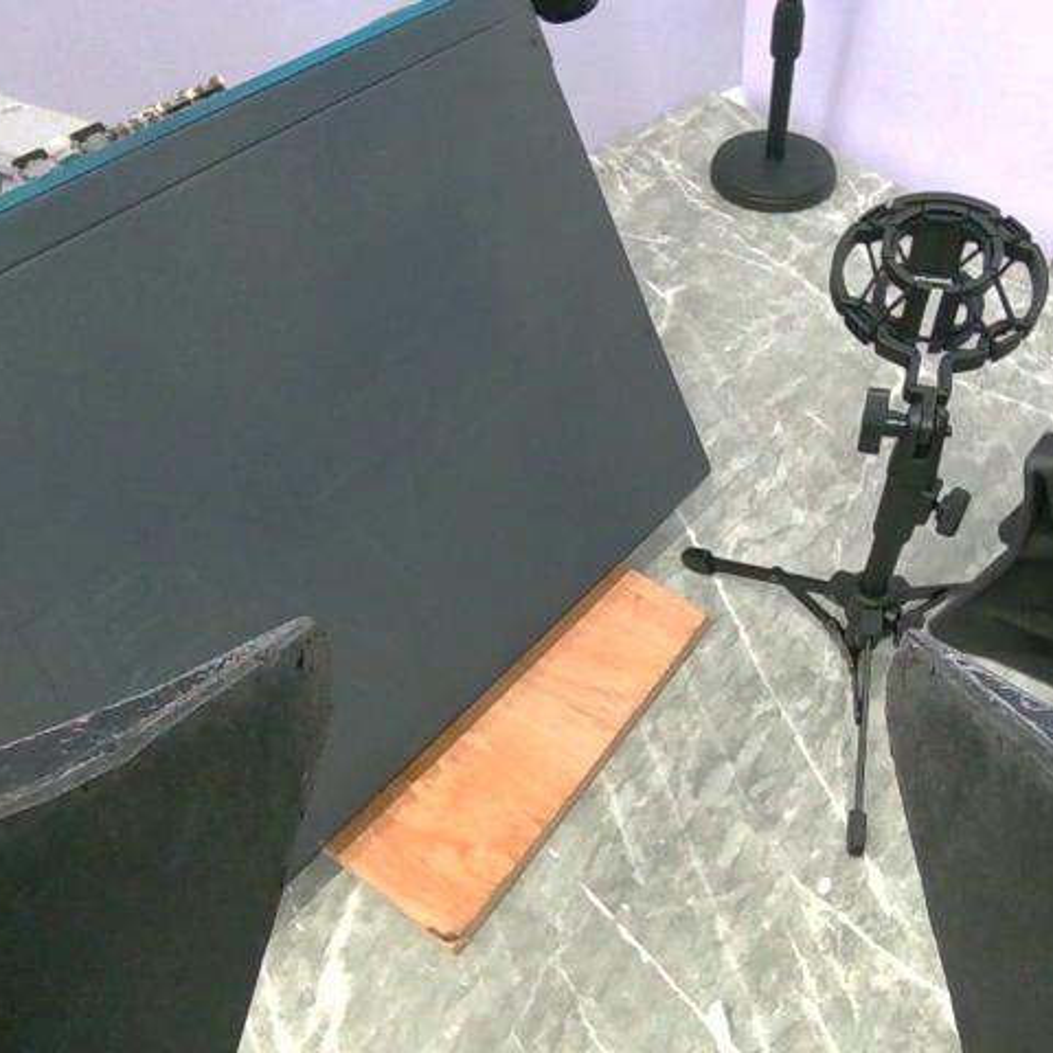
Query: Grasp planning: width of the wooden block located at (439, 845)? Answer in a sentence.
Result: Edge to edge, the wooden block located at (439, 845) spans 72 millimeters.
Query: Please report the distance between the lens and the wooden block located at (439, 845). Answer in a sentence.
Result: Along the camera's viewing axis, the wooden block located at (439, 845) is 458 millimeters out.
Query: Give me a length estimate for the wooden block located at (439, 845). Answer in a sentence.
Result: The span of the wooden block located at (439, 845) along its longest direction is 216 millimeters.
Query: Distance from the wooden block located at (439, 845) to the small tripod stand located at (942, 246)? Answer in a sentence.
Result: Going straight from the small tripod stand located at (942, 246) to the wooden block located at (439, 845) covers 364 millimeters.
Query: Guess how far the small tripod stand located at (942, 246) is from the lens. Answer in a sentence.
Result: The distance between the lens and the small tripod stand located at (942, 246) is 417 millimeters.
